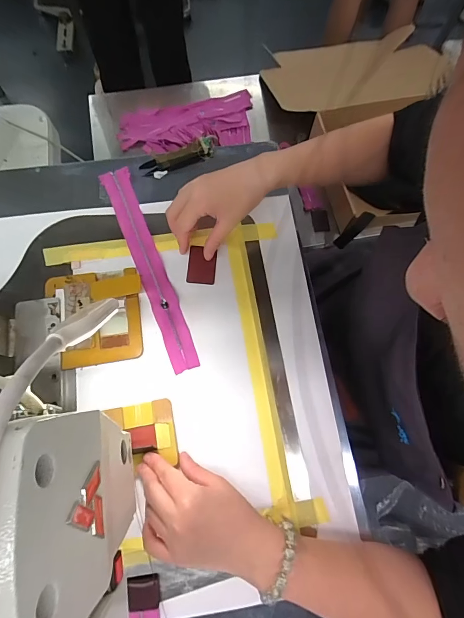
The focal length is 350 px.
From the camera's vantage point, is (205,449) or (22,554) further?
(205,449)

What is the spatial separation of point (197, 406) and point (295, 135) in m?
0.68

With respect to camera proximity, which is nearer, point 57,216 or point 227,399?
point 227,399

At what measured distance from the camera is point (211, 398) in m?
0.39

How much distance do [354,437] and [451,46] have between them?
2.02 metres

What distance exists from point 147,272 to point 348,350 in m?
0.29

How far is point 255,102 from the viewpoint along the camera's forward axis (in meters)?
0.85

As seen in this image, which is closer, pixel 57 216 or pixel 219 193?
pixel 219 193

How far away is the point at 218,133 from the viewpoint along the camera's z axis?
804 mm

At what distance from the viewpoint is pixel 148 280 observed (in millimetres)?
430

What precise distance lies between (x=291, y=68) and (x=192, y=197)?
76.0 cm

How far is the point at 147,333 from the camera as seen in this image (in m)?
0.41

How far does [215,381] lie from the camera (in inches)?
15.71

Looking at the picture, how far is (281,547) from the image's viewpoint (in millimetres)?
302

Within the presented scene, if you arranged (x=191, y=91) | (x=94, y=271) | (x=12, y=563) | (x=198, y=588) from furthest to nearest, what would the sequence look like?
(x=191, y=91)
(x=94, y=271)
(x=198, y=588)
(x=12, y=563)

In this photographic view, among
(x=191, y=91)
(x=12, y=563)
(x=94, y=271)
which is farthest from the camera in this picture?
(x=191, y=91)

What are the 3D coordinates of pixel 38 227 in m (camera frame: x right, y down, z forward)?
(-0.252, -0.107, 0.450)

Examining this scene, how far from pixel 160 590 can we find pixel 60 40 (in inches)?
84.89

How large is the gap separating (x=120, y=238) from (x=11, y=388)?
0.33 m

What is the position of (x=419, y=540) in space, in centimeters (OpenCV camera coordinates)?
(27.8, 34.2, 51.1)

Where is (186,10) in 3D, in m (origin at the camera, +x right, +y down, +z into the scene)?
(-0.223, -1.471, 1.699)

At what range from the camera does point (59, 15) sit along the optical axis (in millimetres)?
1745

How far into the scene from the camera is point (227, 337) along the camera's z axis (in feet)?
1.35
